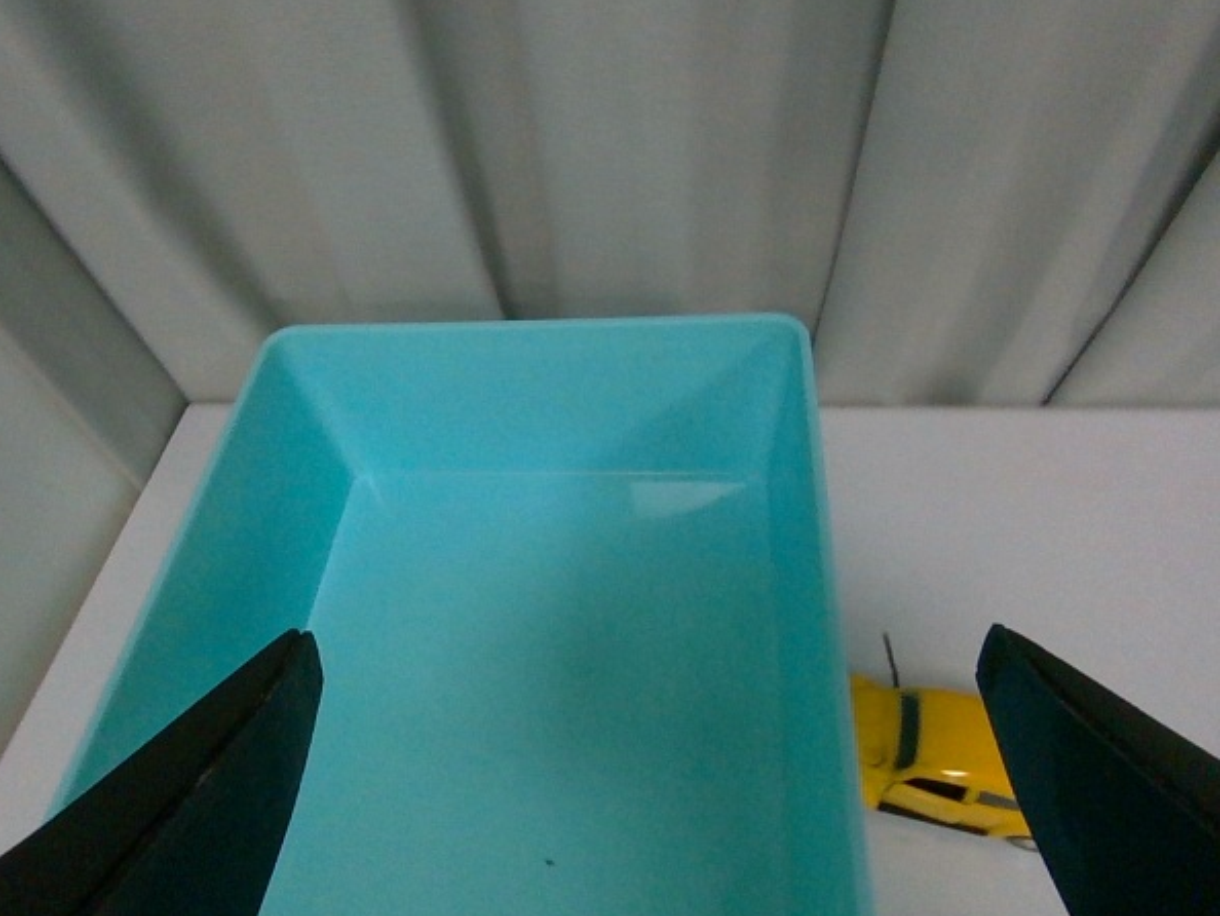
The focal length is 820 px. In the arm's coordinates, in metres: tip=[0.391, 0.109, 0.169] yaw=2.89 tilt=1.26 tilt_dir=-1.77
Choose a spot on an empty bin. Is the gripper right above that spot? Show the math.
Empty bin: pixel (810, 493)
Going straight down, the gripper lands: below the picture
Gap right in the picture ≈ 0.062 m
Gap up in the picture ≈ 0.139 m
Picture right, in the arm's axes = (cos(yaw), sin(yaw)) = (cos(2.89), sin(2.89)) = (-0.969, 0.249)
Picture up, in the arm's axes = (-sin(yaw), cos(yaw)) = (-0.249, -0.969)
Move = gap right × picture right + gap up × picture up = 0.062 × (-0.969, 0.249) + 0.139 × (-0.249, -0.969) = (-0.095, -0.119) m
Target = tip + move = (0.391, 0.109) + (-0.095, -0.119) = (0.296, -0.010) m
Distance to move = √((-0.095)² + (-0.119)²) = 0.152 m
Lined up (within 0.02 m)? 0.152 ≥ 0.02, so no
